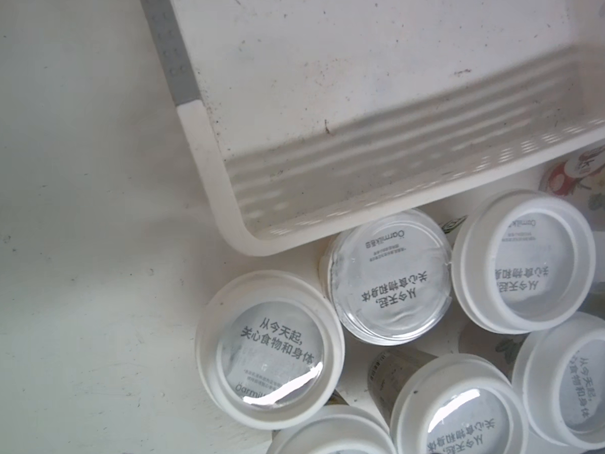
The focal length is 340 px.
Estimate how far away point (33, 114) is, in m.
0.200
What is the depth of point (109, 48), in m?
0.202
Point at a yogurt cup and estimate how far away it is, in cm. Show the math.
Location: (268, 332)
Edges: (220, 408), (318, 291)
Size in the image = sqrt((318 - 220)^2 + (408 - 291)^2) = 153 px
True size: about 6.7 cm
Depth = focal length * true size / size in the image = 340 * 6.7 / 153 = 14.9 cm
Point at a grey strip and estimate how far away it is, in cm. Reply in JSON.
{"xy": [177, 77], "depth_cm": 13.3}
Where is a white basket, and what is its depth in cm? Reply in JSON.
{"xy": [365, 96], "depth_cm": 22.6}
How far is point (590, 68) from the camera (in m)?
0.233
